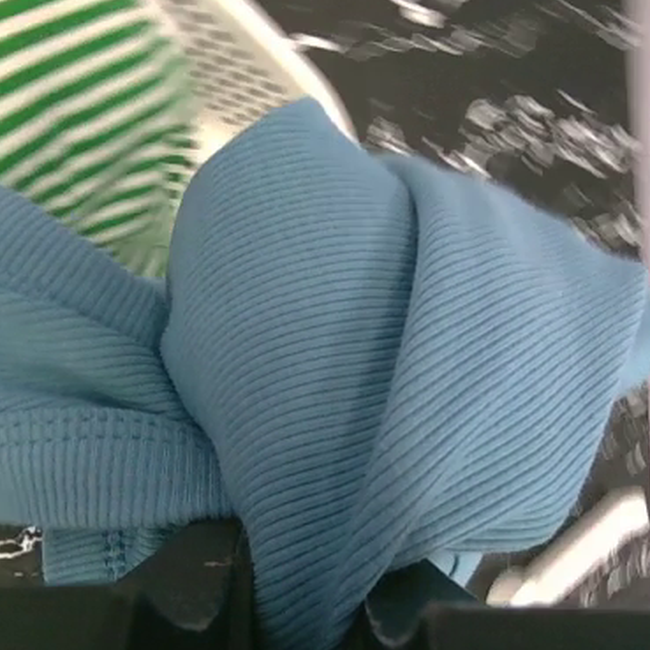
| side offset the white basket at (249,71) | left 32 mm |
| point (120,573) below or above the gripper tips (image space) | below |
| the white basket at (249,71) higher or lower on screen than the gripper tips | higher |
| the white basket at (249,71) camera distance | 347 mm |
